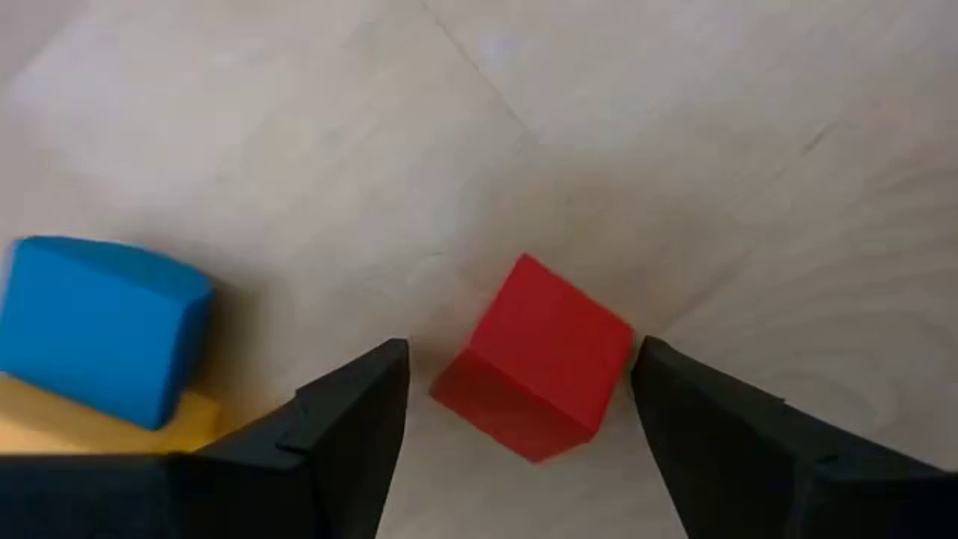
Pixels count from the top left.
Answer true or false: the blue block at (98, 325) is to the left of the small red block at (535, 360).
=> true
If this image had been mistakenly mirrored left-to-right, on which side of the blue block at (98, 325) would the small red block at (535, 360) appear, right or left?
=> left
